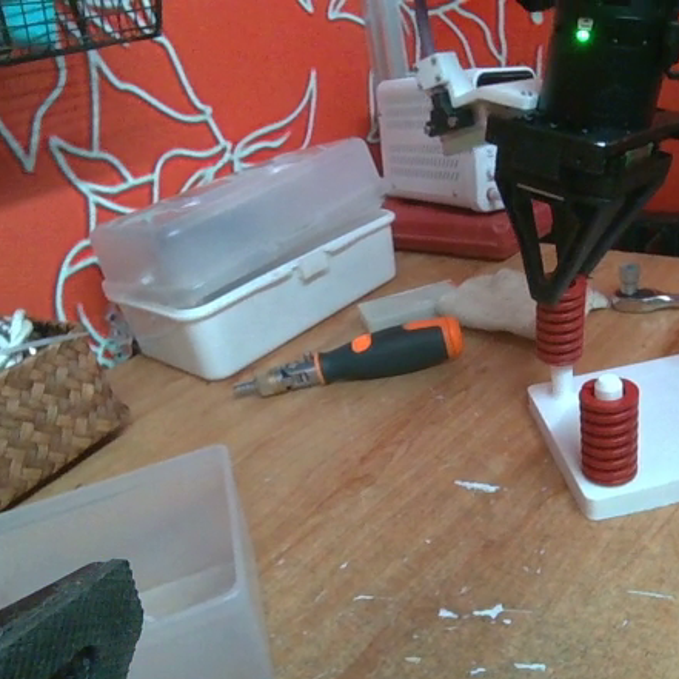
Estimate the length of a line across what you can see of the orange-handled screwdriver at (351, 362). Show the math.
Physical size ≈ 18.9 cm
Opposite edges: (234, 393), (461, 334)
Size in pixels = √((461 - 234)² + (393 - 334)²) = 235 px
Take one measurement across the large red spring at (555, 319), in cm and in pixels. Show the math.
Physical size ≈ 2.8 cm
Opposite edges: (536, 319), (583, 321)
Size in pixels = √((583 - 536)² + (321 - 319)²) = 47 px
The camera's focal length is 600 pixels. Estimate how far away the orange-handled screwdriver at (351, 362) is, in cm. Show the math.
Distance from the camera = focal length · physical size / size in pixels = 600 · 18.9 / 235 = 48.3 cm
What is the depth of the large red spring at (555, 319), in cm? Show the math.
Distance from the camera = focal length · physical size / size in pixels = 600 · 2.8 / 47 = 35.7 cm
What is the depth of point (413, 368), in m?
0.480
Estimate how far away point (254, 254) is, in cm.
51.6
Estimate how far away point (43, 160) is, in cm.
54.5
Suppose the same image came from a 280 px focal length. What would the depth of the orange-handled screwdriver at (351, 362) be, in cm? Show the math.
Distance from the camera = focal length · physical size / size in pixels = 280 · 18.9 / 235 = 22.5 cm
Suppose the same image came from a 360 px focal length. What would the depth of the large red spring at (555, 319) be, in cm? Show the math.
Distance from the camera = focal length · physical size / size in pixels = 360 · 2.8 / 47 = 21.4 cm
